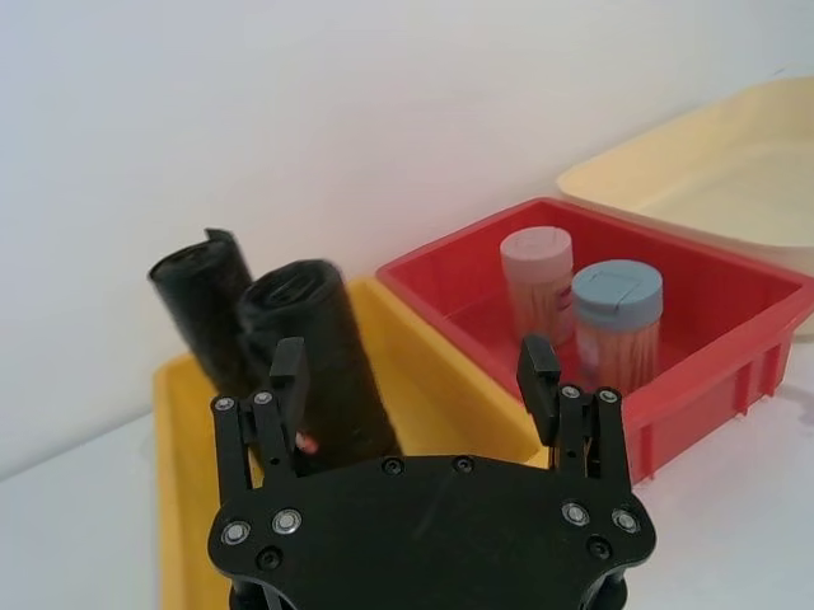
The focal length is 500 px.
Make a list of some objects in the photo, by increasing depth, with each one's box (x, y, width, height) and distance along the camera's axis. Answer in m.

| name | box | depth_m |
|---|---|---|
| black plastic bag roll | [239, 261, 162, 213] | 0.222 |
| black plastic bag roll | [149, 229, 109, 167] | 0.253 |
| toothpick container | [572, 261, 91, 133] | 0.276 |
| red plastic bin | [378, 200, 436, 282] | 0.320 |
| toothpick container | [500, 226, 74, 120] | 0.344 |
| yellow plastic bin | [154, 280, 393, 330] | 0.350 |
| beige plastic tray | [558, 78, 256, 196] | 0.556 |

